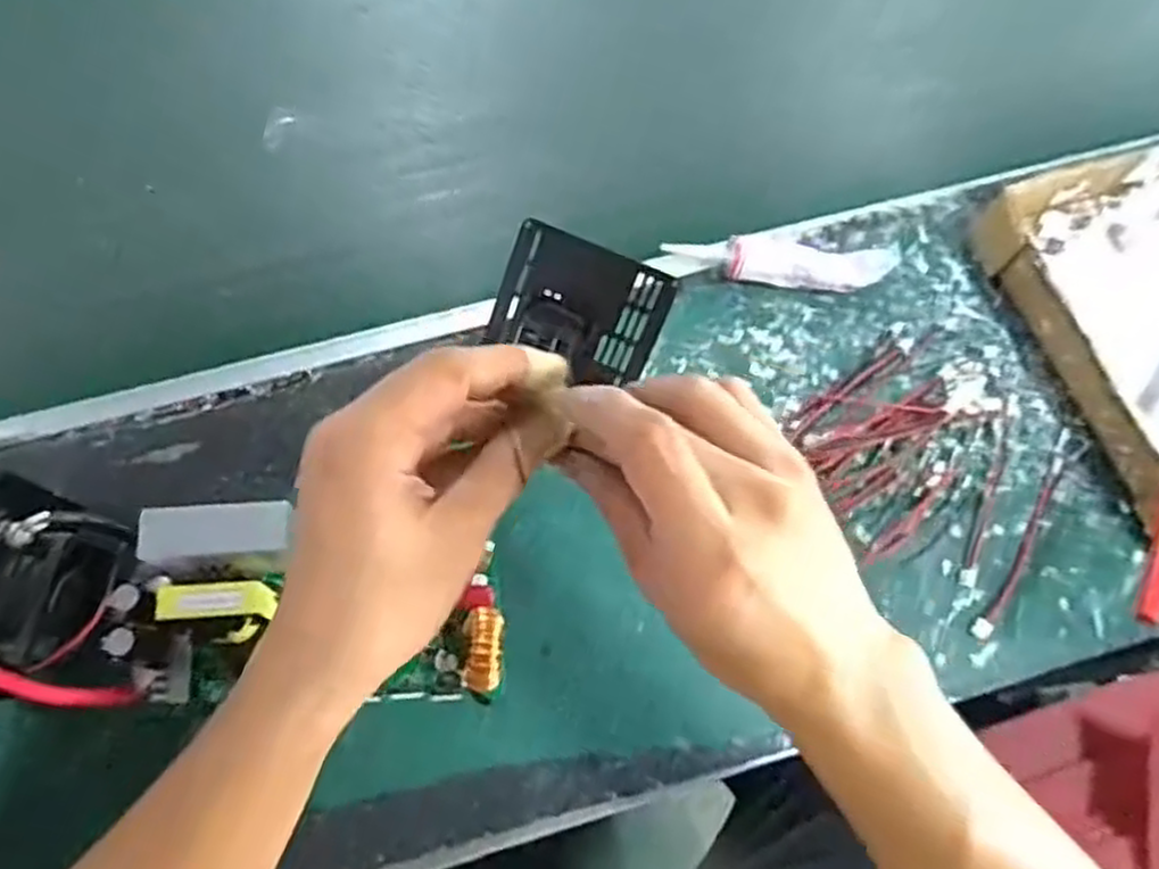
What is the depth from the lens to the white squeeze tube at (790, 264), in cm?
48.4
